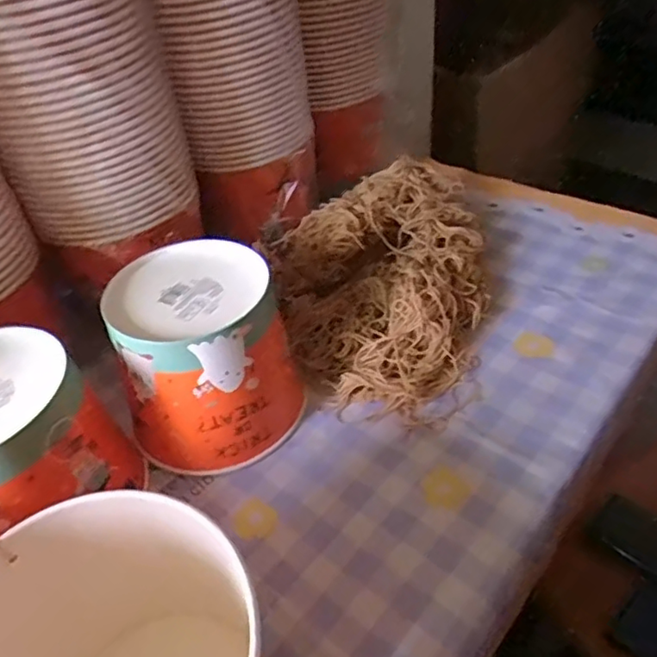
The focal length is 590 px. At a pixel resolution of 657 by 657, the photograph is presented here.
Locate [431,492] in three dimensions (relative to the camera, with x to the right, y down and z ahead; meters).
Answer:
(0.079, 0.125, 0.449)

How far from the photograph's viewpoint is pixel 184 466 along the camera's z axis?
499mm

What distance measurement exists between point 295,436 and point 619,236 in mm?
471

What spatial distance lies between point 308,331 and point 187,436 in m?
0.160

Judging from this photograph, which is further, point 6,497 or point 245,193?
point 245,193

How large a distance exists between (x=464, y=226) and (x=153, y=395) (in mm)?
391

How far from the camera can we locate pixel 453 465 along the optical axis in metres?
0.468

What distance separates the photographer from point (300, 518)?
449mm

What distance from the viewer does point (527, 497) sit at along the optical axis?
1.462 feet

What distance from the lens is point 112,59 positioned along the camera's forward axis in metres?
0.450

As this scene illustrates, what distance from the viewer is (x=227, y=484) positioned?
485 millimetres

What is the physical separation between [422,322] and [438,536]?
7.48 inches

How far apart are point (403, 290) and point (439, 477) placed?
0.181 m

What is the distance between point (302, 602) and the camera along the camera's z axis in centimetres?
40.2

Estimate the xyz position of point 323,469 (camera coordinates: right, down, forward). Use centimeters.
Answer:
(-0.4, 11.5, 48.0)

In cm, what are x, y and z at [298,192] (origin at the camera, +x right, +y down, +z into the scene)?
(-3.3, -15.0, 65.2)

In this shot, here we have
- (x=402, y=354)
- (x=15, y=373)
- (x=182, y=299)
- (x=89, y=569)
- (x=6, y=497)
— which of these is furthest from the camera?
(x=402, y=354)

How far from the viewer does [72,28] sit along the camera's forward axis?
0.424m

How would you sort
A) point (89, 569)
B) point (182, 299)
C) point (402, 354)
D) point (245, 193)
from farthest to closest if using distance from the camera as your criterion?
point (245, 193) > point (402, 354) > point (182, 299) > point (89, 569)

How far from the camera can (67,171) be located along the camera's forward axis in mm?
482

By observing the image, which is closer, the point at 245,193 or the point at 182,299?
the point at 182,299

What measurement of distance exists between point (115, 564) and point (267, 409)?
0.557ft
